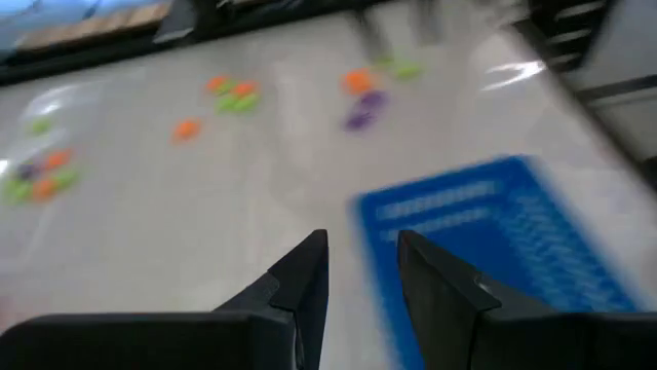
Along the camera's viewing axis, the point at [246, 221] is 10.9 inches out.
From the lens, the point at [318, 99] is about 13.7 inches away.
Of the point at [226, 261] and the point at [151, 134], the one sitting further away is the point at [151, 134].
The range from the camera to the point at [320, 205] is 10.8 inches.
